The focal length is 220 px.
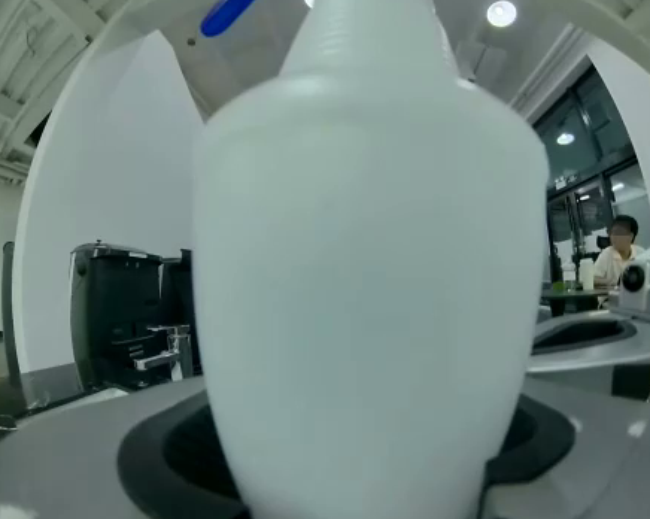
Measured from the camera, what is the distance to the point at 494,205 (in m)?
0.048

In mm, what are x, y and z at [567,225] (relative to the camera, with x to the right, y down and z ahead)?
(4609, -696, 2838)

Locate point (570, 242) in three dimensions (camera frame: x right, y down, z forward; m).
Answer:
(4.620, -0.366, 2.789)

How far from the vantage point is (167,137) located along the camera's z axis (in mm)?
2010

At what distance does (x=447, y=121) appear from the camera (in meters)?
0.048

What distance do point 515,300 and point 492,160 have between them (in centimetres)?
4.0

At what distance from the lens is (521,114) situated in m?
3.337

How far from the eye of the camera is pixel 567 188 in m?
2.710

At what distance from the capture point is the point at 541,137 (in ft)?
10.887

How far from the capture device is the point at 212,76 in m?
4.231

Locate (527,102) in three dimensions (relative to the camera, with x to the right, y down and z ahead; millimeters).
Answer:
(4161, -3486, 3067)

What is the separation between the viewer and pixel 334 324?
0.054 m

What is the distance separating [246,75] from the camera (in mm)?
4277

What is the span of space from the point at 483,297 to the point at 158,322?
176.6cm
